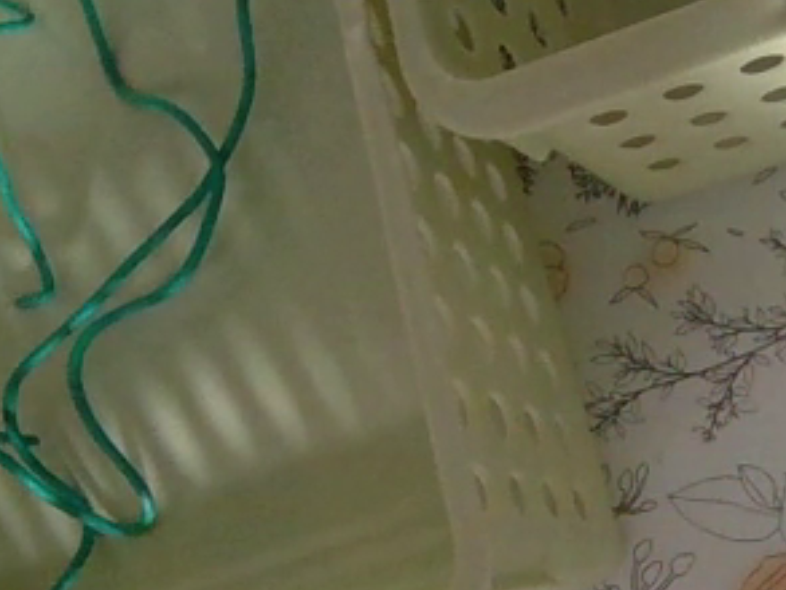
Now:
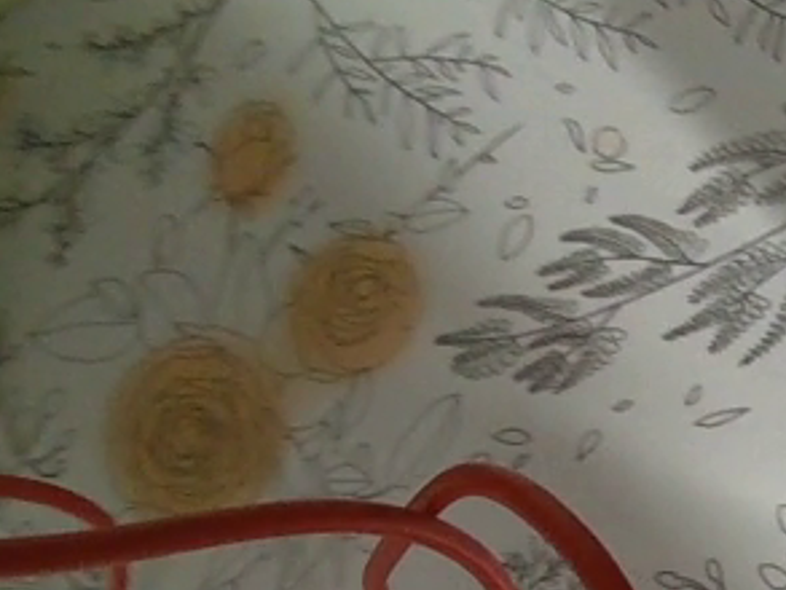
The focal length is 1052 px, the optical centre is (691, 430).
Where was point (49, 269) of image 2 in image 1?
[697, 440]
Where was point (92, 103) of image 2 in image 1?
[766, 297]
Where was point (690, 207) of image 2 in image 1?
out of view
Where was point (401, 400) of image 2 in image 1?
out of view
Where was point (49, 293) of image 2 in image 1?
[694, 463]
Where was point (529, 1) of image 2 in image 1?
out of view
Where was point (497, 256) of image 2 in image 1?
out of view
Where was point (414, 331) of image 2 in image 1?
out of view
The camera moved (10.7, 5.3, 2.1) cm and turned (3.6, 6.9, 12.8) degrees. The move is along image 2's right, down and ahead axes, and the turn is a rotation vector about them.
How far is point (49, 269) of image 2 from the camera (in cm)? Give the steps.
Match in image 1: (697, 440)
Lens distortion: too large to triangulate
Depth by eye ≈ 21.2 cm
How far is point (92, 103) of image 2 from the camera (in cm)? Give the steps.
Match in image 1: (766, 297)
Lens distortion: too large to triangulate
Depth by eye ≈ 21.3 cm
